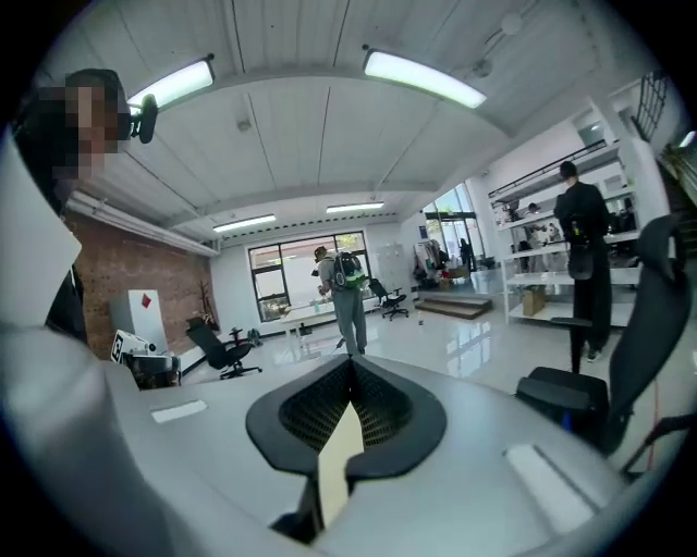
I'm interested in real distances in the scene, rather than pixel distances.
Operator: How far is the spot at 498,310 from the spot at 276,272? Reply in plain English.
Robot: From the spot at 498,310 to the spot at 276,272 it is 5.42 metres.
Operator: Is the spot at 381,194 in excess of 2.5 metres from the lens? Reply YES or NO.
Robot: YES.
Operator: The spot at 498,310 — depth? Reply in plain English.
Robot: In this image, the depth of the spot at 498,310 is roughly 2.40 metres.
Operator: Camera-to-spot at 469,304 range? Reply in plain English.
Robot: From the lens, the spot at 469,304 is about 2.78 metres away.
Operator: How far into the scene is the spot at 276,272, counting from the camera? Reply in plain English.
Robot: The spot at 276,272 sits 4.59 metres from the camera.
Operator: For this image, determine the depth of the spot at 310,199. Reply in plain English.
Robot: The estimated depth of the spot at 310,199 from the camera is 3.18 metres.
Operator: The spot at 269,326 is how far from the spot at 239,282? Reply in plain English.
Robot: Between the spot at 239,282 and the spot at 269,326, the distance is 1.55 metres.
